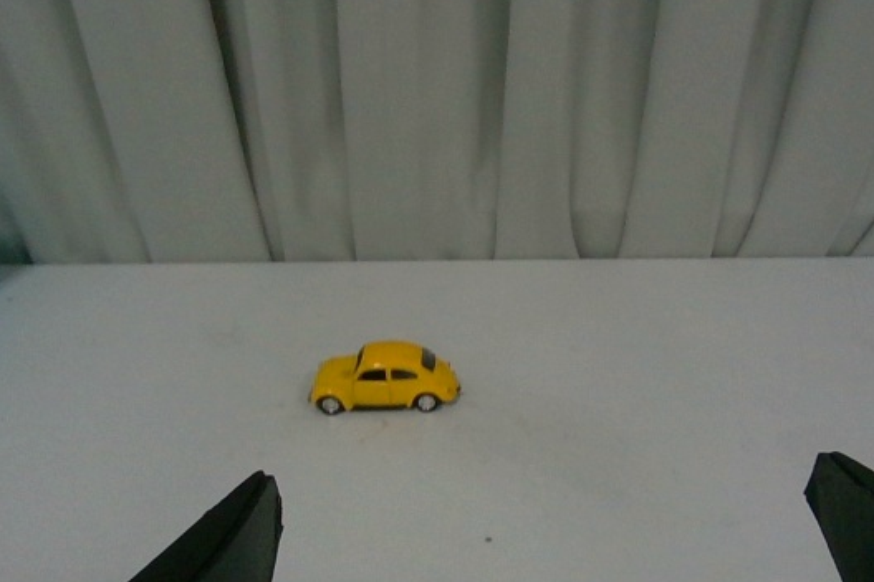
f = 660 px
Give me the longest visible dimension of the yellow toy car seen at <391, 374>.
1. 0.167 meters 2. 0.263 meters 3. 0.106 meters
3
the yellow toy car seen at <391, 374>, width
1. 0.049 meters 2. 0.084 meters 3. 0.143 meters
1
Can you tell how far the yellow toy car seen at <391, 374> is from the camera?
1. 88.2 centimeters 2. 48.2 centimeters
2
